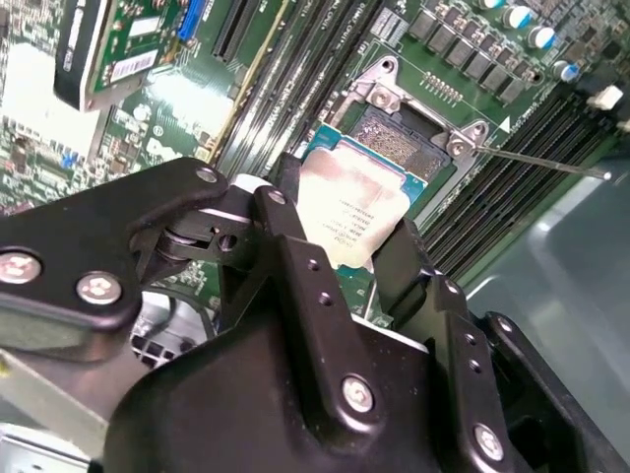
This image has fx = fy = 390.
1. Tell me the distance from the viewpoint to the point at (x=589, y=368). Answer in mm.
156
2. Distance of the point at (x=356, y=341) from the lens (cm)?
7.2
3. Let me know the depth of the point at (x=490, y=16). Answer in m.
0.167
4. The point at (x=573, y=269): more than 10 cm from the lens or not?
yes
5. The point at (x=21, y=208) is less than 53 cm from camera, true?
yes
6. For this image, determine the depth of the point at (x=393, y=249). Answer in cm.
14.8
